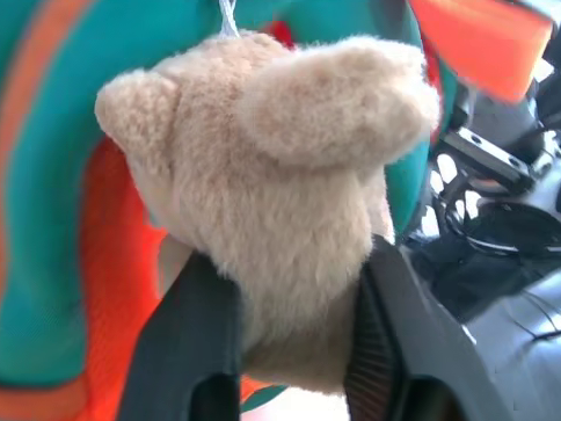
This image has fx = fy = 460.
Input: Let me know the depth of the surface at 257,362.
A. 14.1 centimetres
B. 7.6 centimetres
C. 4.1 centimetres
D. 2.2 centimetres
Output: B
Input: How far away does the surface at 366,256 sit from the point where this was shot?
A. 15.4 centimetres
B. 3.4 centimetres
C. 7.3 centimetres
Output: C
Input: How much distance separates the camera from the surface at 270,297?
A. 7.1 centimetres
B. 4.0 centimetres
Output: A
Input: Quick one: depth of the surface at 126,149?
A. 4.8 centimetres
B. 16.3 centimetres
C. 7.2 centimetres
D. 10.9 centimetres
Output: C
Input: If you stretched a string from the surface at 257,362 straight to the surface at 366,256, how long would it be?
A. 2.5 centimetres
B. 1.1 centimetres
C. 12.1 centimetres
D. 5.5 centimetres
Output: A
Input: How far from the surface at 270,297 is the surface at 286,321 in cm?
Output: 0.5 centimetres
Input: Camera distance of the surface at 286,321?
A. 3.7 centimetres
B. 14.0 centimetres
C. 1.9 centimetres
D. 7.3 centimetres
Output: D
